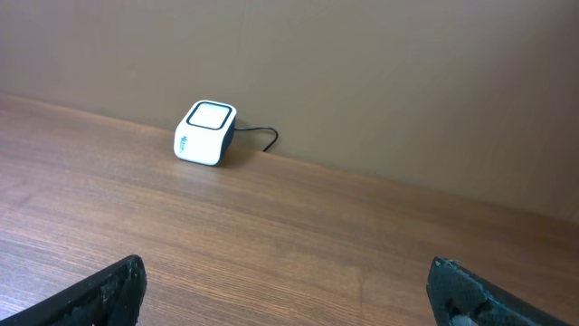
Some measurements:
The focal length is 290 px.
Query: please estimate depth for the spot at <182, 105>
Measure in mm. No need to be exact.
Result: 660 millimetres
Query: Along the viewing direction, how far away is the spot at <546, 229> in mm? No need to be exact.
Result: 560 millimetres
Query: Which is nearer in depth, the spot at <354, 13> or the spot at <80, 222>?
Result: The spot at <80, 222>
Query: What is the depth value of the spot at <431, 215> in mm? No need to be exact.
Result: 528 millimetres
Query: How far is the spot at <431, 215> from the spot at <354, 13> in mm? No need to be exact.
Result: 394 millimetres
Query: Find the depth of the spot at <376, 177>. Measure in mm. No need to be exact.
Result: 637 millimetres
